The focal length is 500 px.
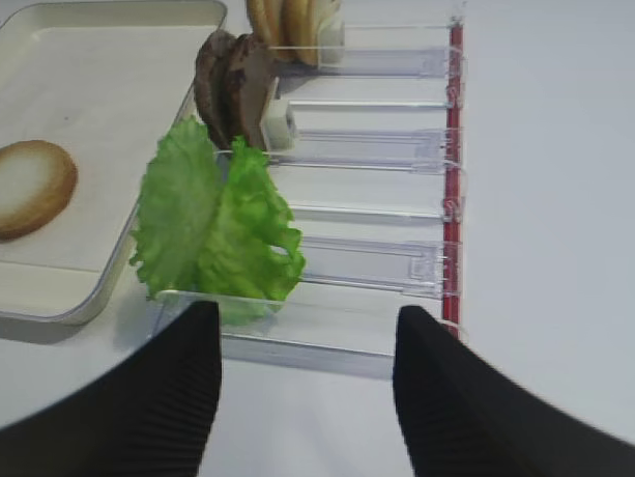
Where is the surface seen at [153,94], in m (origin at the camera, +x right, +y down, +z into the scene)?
(-0.153, -0.134, 0.470)

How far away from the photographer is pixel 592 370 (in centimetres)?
28.4

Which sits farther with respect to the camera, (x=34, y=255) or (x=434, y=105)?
(x=434, y=105)

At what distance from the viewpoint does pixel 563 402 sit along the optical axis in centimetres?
27.7

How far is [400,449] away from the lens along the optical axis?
0.275 m

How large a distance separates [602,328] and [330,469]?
0.174 m

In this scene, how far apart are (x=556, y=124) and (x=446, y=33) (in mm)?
146

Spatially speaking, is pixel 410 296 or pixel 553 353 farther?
pixel 410 296

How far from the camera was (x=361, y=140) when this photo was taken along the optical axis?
1.335ft

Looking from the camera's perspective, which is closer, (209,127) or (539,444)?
(539,444)

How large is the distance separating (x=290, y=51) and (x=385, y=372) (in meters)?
0.278

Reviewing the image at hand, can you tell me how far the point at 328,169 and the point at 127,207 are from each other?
160 mm

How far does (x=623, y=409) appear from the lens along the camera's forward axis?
0.271 metres

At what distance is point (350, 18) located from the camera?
507mm

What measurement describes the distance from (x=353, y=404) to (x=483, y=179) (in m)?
0.187

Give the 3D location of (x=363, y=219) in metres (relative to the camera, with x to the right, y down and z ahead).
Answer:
(0.033, -0.014, 0.362)

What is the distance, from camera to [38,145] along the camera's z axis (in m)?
0.423

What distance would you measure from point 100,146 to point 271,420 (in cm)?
28.4

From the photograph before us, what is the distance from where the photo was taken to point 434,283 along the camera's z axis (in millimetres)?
326

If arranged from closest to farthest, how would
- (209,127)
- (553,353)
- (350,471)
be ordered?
(350,471)
(553,353)
(209,127)

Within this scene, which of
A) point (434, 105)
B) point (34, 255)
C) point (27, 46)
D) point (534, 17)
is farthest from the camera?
point (27, 46)

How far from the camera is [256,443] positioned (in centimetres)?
28.6

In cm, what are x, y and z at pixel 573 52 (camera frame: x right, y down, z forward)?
(21.9, -16.0, 43.4)
